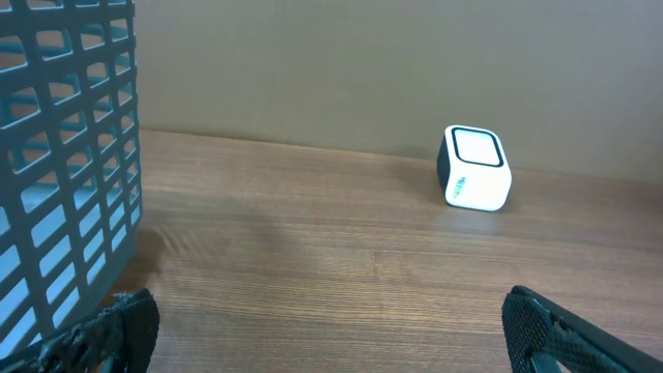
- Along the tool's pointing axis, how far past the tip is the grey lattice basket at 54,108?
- approximately 106 mm
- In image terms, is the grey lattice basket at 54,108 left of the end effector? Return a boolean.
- true
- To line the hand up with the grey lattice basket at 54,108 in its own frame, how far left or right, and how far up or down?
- left 147 mm, up 32 mm
